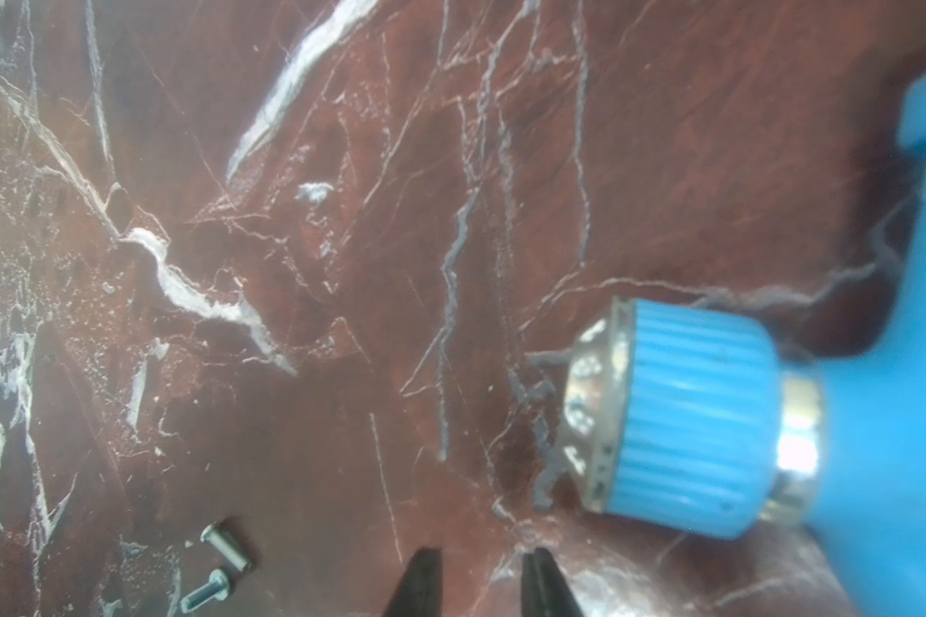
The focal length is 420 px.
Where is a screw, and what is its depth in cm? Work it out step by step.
Pixel: (217, 539)
Endpoints: (204, 528), (250, 567)
Size in the image = sqrt((250 - 204)^2 + (567 - 528)^2) = 60 px
Physical size ≈ 2.4 cm
Depth = focal length * physical size / size in the image = 420 * 2.4 / 60 = 16.8 cm
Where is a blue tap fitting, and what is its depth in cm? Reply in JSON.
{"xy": [901, 448], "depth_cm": 6.2}
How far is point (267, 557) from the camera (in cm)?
16.1
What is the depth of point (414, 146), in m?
0.124
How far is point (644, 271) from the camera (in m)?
0.100
